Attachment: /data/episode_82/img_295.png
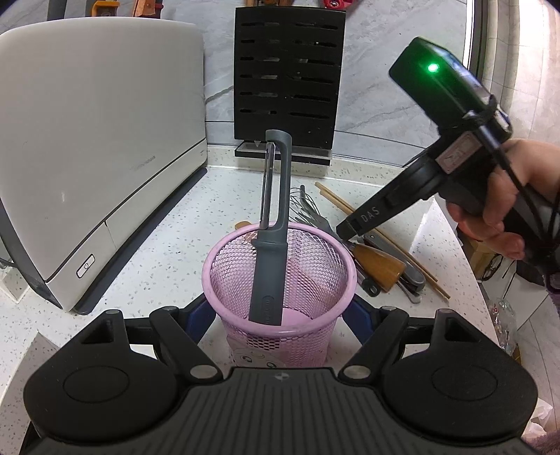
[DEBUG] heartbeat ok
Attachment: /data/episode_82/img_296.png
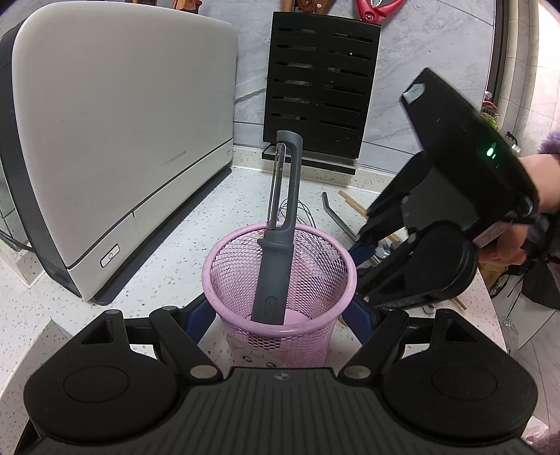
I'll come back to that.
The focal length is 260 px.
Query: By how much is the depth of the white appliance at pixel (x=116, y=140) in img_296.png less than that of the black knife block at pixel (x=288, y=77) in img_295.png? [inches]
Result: 5.8 in
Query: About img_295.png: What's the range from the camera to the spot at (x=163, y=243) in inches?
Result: 12.0 in
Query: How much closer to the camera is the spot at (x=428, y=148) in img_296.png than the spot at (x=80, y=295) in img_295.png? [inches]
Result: 4.5 in
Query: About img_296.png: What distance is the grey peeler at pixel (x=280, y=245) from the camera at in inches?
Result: 5.7 in
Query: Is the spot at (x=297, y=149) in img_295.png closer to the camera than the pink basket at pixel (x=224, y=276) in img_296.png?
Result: no
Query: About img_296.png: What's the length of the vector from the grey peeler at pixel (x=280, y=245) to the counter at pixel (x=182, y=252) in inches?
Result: 7.3 in
